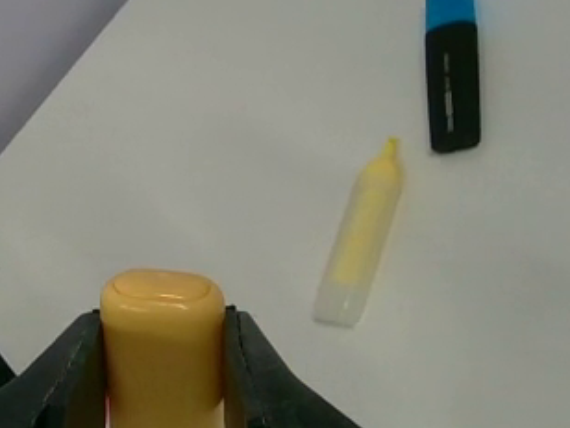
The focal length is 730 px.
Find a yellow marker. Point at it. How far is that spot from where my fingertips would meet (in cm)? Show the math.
Where the fingertips would meet: pixel (166, 331), depth ≈ 14.9 cm
Yellow marker: pixel (356, 258), depth ≈ 35.4 cm
Forward = object depth − fingertip depth = 35.4 − 14.9 = 20.5 cm
Right of the fingertips ≈ 8.4 cm
Down from the fingertips ≈ -0.9 cm
Straight-line distance = √(forward² + right² + down²) = √(20.5² + 8.4² + (-0.9)²) = 22.2 cm
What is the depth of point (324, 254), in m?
0.376
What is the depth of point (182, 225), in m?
0.444
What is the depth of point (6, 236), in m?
0.541
